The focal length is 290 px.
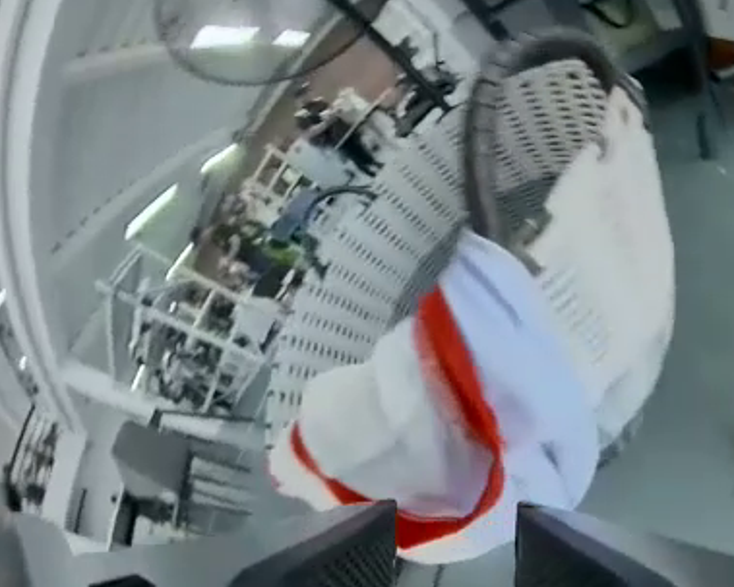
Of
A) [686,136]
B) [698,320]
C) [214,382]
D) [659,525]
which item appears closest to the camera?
[659,525]

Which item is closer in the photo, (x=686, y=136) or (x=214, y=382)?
(x=686, y=136)

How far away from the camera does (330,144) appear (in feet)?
12.62

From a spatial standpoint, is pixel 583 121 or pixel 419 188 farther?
pixel 419 188

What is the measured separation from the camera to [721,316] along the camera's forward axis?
0.23 metres

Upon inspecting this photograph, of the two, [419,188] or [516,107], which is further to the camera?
[419,188]

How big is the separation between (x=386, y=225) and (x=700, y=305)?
0.51 meters

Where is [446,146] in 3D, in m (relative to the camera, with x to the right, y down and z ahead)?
(0.097, -0.205, 0.385)

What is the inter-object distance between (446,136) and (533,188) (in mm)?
139

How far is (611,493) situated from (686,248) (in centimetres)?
45.1

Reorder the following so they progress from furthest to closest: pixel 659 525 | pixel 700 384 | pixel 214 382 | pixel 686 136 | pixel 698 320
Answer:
pixel 214 382 → pixel 686 136 → pixel 698 320 → pixel 700 384 → pixel 659 525

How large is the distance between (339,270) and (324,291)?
3.8cm

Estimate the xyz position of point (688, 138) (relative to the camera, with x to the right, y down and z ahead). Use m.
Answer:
(0.709, -0.440, 0.420)

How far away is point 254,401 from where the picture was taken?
2.46 metres

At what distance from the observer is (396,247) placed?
17.47 inches

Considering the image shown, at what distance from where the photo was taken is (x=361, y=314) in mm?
419

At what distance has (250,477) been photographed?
5.466 ft

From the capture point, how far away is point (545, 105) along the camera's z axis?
262 millimetres

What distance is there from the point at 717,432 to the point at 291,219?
5.02 m

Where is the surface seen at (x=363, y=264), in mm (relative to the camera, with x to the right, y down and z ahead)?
(-6, -42, 434)

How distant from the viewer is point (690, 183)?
37.4 cm

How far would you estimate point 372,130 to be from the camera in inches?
148.12

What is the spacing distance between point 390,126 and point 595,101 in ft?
13.30
